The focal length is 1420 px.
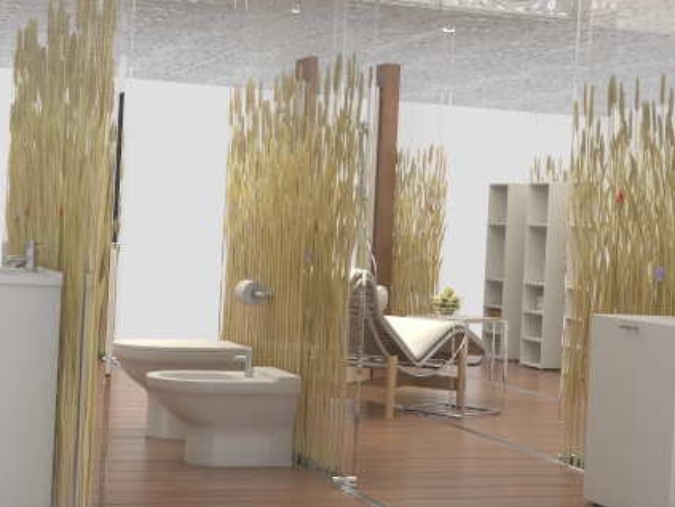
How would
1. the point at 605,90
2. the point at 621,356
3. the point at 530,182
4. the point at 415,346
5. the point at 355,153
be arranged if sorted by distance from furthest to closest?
1. the point at 530,182
2. the point at 415,346
3. the point at 605,90
4. the point at 355,153
5. the point at 621,356

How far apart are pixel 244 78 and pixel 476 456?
7.02 ft

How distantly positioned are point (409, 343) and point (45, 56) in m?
3.92

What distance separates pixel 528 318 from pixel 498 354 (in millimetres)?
686

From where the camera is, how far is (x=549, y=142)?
38.7 feet

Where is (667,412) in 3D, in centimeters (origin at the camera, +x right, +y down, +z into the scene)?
(115, 55, 495)

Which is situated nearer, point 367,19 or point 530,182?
point 367,19

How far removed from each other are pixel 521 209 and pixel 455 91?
5.83m

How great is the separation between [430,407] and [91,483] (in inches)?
178

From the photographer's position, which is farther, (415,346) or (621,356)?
(415,346)

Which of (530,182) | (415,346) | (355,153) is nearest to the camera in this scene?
(355,153)

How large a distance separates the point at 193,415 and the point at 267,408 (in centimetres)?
31

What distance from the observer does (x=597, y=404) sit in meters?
5.40

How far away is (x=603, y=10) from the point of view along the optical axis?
6.18 metres

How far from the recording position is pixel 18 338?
162 inches

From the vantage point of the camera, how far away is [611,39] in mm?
6102

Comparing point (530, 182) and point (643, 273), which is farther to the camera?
point (530, 182)

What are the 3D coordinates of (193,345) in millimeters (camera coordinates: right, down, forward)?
(-674, 430, 6647)

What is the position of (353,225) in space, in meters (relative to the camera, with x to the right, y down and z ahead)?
(0.06, -0.11, 5.56)

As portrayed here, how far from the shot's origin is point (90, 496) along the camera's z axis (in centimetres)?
392

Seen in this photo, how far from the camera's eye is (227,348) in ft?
21.6

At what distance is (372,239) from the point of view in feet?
38.3

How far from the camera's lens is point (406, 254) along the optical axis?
11.4 meters
